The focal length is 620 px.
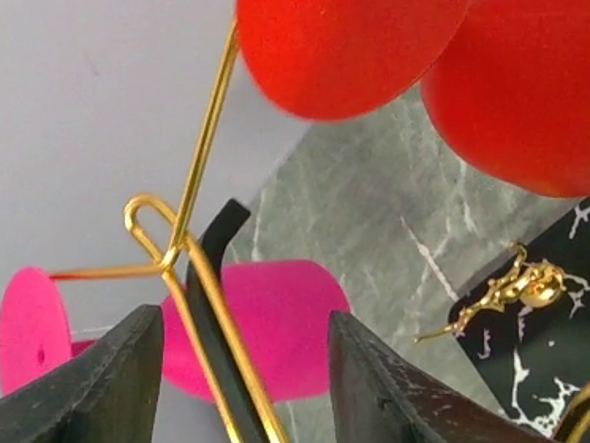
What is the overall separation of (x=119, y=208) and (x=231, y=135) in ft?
0.356

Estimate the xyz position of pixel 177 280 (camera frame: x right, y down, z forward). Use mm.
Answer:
(-40, 20, 210)

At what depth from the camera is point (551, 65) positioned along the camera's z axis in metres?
0.206

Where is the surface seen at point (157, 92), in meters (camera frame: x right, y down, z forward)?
(-0.095, -0.088, 0.421)

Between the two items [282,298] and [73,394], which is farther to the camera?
[282,298]

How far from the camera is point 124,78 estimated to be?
0.396 meters

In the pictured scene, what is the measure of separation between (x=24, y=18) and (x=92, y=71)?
0.058m

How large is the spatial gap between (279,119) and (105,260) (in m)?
0.200

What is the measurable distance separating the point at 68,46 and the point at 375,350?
0.310 meters

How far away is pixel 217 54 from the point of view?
16.66 inches

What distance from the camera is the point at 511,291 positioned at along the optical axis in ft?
1.158

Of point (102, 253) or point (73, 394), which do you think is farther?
point (102, 253)

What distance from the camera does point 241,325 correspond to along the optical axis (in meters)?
0.308

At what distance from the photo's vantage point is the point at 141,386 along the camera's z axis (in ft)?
0.384

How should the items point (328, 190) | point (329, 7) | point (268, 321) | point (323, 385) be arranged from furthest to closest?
point (328, 190) > point (323, 385) > point (268, 321) > point (329, 7)

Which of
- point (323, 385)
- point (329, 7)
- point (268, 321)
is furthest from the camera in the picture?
point (323, 385)

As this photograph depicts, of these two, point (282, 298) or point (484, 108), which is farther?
point (282, 298)

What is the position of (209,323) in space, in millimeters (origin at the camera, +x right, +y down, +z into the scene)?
(-27, 32, 194)

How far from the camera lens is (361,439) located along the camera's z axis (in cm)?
10.2

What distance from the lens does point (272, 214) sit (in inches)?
22.32

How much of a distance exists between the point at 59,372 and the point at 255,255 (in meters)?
0.485

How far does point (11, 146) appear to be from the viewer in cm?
39.0
